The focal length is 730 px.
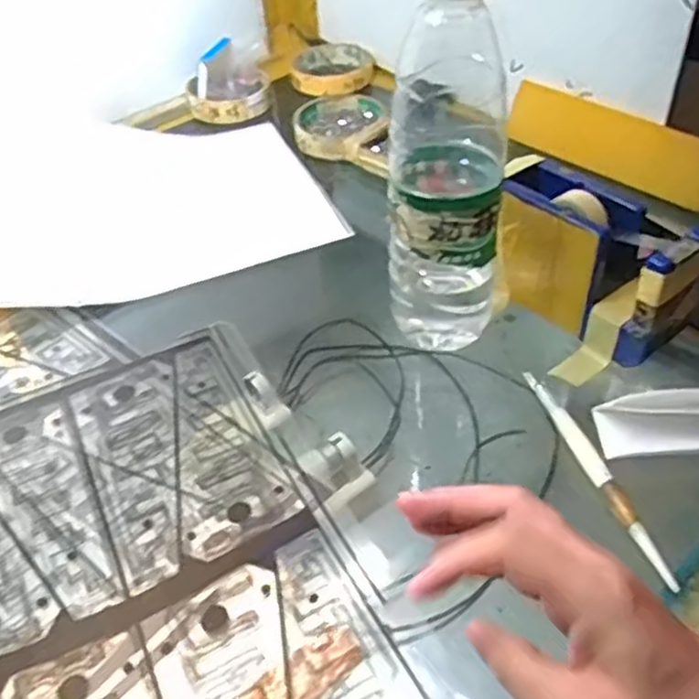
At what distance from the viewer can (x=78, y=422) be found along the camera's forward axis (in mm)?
441

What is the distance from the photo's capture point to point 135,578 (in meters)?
0.361

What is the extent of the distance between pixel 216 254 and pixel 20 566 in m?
0.276

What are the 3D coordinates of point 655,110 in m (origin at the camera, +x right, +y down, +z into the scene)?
(0.245, -0.192, 0.588)

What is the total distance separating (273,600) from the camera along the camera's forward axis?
0.345 meters

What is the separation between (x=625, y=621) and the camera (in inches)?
10.24

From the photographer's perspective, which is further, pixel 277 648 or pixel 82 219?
pixel 82 219

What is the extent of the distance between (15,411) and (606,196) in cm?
38.5

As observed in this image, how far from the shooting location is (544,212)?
1.431 feet

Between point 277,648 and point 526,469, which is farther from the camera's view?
point 526,469

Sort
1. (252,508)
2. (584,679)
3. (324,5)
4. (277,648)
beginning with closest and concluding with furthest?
(584,679) → (277,648) → (252,508) → (324,5)

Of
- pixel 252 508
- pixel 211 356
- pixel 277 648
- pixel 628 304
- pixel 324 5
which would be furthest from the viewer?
pixel 324 5

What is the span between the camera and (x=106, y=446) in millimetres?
426

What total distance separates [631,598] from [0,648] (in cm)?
27.9

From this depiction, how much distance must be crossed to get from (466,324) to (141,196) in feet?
1.006

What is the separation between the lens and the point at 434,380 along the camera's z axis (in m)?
0.687

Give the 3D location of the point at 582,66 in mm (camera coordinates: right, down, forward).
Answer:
(194, -236, 612)

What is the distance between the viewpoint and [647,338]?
423mm

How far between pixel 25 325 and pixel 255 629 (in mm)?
295

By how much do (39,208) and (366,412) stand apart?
0.318m

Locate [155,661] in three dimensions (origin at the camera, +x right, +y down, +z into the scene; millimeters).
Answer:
(-88, 141, 331)

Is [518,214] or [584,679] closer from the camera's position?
[584,679]

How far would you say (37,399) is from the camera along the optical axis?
1.512 ft
